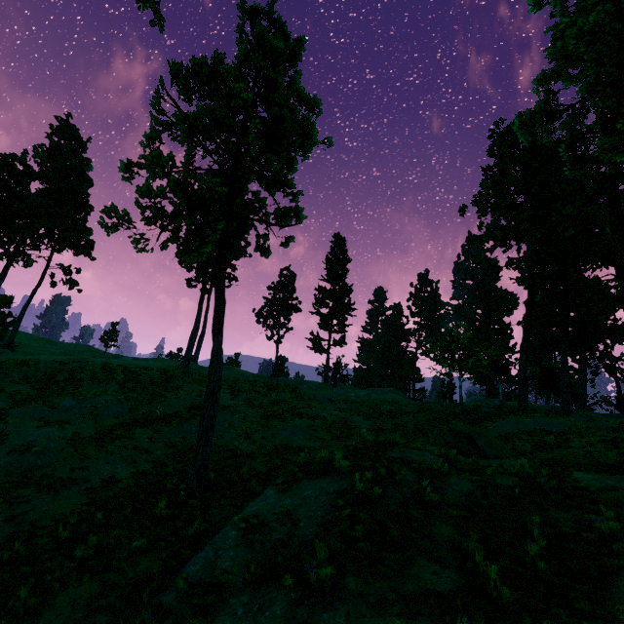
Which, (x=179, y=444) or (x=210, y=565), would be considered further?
(x=179, y=444)

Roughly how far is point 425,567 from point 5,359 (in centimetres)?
3884

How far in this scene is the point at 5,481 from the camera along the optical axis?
11.6 meters

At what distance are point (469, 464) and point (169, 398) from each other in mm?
21158

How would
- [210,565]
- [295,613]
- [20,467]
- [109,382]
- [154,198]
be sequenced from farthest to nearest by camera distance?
[109,382], [20,467], [154,198], [210,565], [295,613]

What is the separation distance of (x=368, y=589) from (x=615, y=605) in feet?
12.2

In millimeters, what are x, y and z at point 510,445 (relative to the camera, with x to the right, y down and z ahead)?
(10374, 6958, 16312)

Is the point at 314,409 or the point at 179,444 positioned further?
the point at 314,409

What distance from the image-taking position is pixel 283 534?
22.4ft

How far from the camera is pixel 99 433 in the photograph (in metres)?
17.5

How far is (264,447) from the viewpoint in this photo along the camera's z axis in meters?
17.4

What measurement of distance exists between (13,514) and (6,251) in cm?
4366

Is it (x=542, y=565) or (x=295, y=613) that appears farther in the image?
(x=542, y=565)

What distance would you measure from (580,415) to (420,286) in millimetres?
43770

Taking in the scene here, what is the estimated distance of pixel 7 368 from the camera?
25.8 metres

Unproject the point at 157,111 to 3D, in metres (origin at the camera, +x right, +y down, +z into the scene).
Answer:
(-6.26, -8.12, 12.65)

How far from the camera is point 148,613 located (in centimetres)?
550

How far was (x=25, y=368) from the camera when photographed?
87.6 feet

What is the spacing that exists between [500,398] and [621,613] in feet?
92.2

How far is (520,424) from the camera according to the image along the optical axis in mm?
20375

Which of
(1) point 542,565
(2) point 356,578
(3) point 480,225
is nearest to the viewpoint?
(2) point 356,578

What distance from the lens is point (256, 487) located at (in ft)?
37.7

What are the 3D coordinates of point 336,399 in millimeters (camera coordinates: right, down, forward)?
(2998, 10523, 37625)
